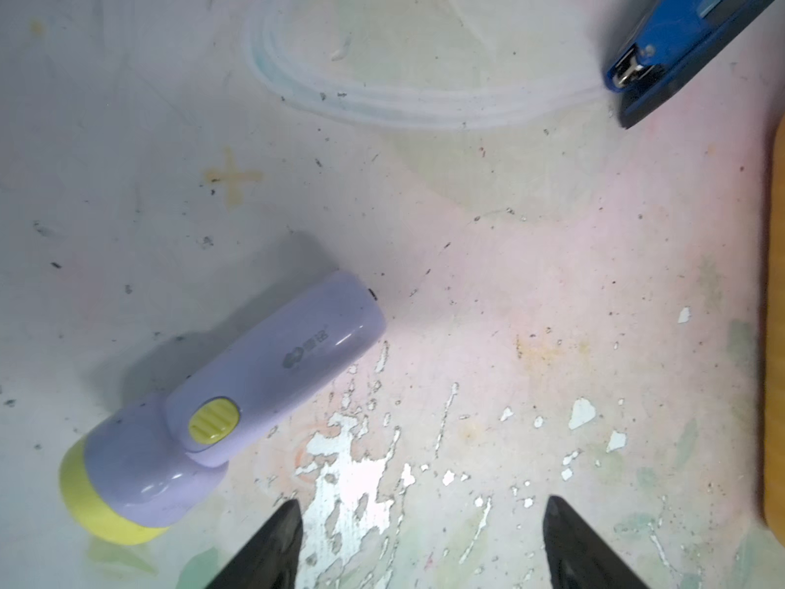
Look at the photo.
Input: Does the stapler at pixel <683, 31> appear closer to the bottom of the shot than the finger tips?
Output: No.
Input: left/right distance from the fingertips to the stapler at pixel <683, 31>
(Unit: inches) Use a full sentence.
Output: The left/right displacement of the stapler at pixel <683, 31> relative to the tool tip is 5.4 in to the right.
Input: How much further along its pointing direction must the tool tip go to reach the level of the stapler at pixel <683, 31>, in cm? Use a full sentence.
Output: The fingertips would draw even with the stapler at pixel <683, 31> after a forward move of 15.6 cm.
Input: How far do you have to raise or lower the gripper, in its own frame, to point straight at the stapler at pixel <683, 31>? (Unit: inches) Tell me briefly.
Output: Move the gripper 5.3 in up.
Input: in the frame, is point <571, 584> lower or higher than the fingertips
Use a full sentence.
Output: Point <571, 584> is lower in the frame.
